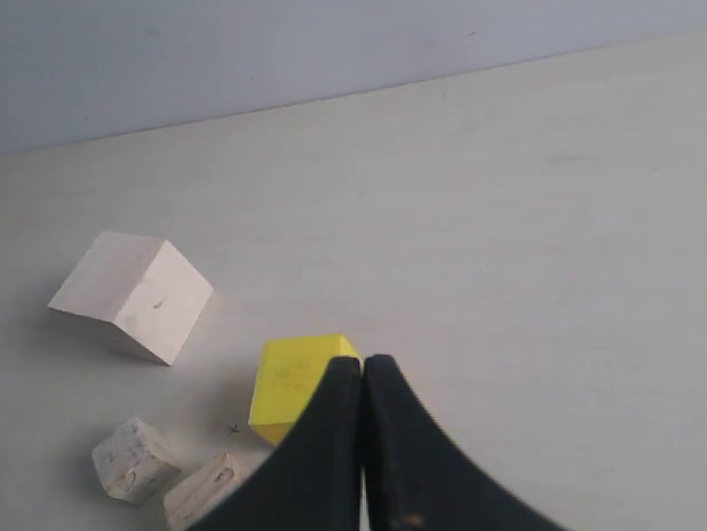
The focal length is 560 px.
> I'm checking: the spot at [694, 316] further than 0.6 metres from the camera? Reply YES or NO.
NO
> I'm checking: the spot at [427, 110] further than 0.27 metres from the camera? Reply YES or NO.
YES
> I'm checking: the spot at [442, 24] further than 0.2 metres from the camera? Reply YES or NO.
YES
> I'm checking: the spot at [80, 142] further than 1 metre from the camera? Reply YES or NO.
NO
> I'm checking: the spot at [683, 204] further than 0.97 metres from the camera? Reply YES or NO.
NO
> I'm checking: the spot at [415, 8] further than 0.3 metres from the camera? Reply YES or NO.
YES
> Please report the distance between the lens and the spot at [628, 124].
About 0.468 metres
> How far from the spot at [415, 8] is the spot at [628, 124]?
About 0.219 metres
